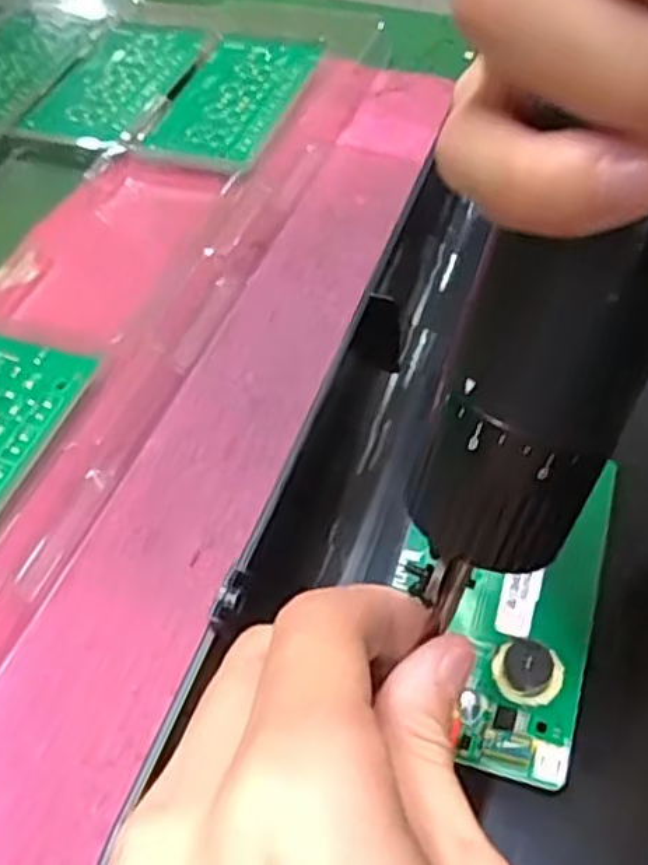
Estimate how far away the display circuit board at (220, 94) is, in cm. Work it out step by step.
Edges: (142, 144), (320, 46)
Real span ≈ 10.4 cm
Span in the image = √((320 − 142)² + (144 − 46)²) = 203 px
Focal length ≈ 840 px
Depth = focal length × real span ÷ span in the image = 840 × 10.4 ÷ 203 = 43.0 cm
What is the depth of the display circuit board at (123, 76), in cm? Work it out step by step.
Edges: (20, 127), (204, 35)
Real span ≈ 10.9 cm
Span in the image = √((204 − 20)² + (127 − 35)²) = 206 px
Depth = focal length × real span ÷ span in the image = 840 × 10.9 ÷ 206 = 44.4 cm
